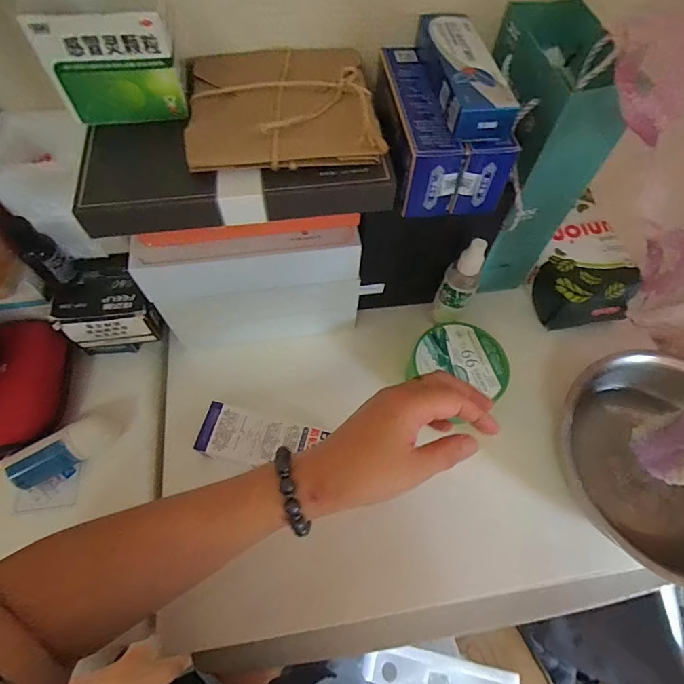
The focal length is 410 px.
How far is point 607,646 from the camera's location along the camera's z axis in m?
0.74

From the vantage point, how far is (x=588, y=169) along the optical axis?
0.36 meters

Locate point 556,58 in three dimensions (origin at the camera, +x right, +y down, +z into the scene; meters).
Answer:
(0.206, -0.272, 0.393)

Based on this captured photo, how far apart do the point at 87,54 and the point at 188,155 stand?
0.09m

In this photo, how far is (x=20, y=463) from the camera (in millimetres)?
378

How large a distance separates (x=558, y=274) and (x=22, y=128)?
542 mm

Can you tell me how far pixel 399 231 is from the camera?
398 millimetres

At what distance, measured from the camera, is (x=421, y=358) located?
42.3cm

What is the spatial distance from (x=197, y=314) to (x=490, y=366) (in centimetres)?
30.9

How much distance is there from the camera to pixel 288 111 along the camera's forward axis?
31.0 cm

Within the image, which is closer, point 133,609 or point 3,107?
point 133,609

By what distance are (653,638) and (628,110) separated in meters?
0.83

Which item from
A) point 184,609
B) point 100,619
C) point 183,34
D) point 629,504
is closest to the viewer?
point 100,619

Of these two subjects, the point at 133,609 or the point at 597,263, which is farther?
the point at 597,263

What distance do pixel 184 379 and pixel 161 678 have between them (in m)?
0.29

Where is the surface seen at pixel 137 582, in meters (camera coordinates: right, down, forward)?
(-0.133, 0.157, 0.266)

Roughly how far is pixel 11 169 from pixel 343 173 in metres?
0.27

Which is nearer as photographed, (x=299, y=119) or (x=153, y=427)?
(x=299, y=119)

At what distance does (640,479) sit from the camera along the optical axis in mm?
384

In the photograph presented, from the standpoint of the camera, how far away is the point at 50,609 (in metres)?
0.25

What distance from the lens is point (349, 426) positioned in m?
0.29

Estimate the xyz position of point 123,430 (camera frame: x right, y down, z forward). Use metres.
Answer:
(-0.224, 0.091, 0.419)

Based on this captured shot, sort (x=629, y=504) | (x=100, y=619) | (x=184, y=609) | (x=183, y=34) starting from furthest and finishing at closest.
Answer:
(x=184, y=609) > (x=629, y=504) > (x=183, y=34) > (x=100, y=619)
